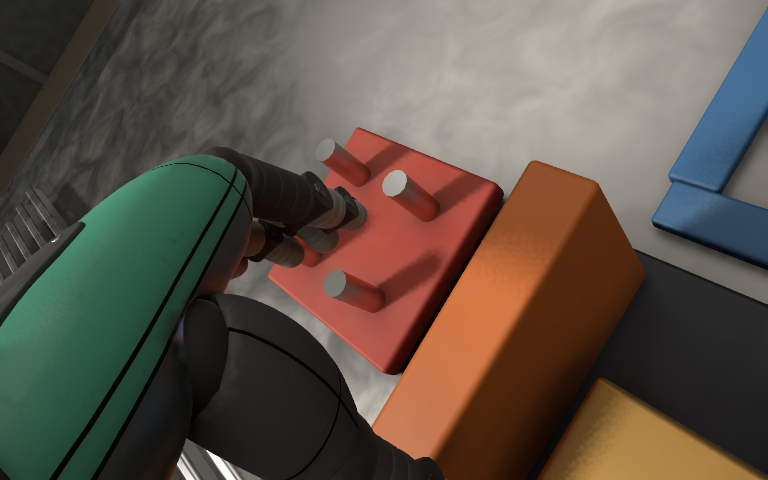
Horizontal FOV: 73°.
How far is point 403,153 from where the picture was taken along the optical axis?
0.430 metres

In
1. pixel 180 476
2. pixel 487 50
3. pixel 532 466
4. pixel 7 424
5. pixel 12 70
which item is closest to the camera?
pixel 7 424

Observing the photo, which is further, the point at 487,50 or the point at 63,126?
the point at 63,126

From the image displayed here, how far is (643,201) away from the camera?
333mm

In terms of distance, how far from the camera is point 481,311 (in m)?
0.195

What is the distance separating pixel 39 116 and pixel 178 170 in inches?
151.47

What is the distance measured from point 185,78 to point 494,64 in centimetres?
47.1

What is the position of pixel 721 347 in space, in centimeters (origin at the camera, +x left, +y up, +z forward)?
(-16.2, -5.2, 25.1)

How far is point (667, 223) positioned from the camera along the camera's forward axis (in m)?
0.309

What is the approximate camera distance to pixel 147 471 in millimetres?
75

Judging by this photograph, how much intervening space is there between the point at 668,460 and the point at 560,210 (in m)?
0.104

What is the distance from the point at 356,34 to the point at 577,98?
26.3 cm

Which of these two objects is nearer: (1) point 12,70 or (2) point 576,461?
(2) point 576,461

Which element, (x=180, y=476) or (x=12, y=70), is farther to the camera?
(x=12, y=70)

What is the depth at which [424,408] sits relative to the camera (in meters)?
0.194

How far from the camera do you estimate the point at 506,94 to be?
41.8cm

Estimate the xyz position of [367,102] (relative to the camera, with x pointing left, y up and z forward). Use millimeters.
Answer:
(16, 133, 504)

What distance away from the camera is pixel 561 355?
23.5 cm

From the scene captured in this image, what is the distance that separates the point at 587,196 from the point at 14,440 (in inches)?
6.92

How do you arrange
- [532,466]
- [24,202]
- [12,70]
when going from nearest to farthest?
[532,466], [24,202], [12,70]

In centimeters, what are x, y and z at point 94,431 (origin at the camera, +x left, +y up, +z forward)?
(3.9, -2.6, 7.0)

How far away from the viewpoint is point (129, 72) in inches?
32.65

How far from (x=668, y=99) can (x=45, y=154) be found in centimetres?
96.1
